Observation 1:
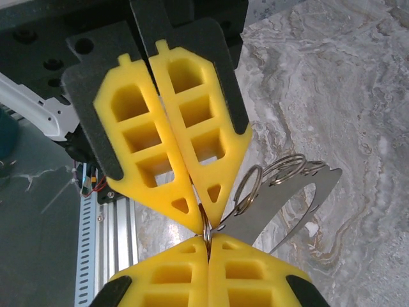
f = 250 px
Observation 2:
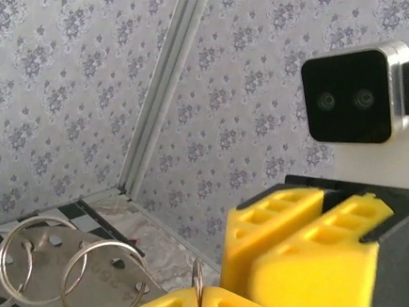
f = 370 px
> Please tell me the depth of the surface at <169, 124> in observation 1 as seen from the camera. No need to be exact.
0.08 m
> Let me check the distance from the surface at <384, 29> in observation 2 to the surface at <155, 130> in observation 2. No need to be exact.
0.50 m
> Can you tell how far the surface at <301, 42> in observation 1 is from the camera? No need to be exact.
0.56 m
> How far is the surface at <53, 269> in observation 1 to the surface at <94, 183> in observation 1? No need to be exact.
0.18 m
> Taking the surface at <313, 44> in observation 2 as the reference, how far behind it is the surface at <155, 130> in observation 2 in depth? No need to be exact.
0.19 m
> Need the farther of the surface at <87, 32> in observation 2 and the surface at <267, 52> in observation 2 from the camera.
The surface at <267, 52> in observation 2
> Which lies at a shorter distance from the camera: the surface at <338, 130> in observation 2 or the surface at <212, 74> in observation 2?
The surface at <338, 130> in observation 2
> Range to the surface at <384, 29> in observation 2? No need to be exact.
0.62 m
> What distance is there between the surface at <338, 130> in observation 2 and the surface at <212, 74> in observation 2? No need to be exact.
0.63 m
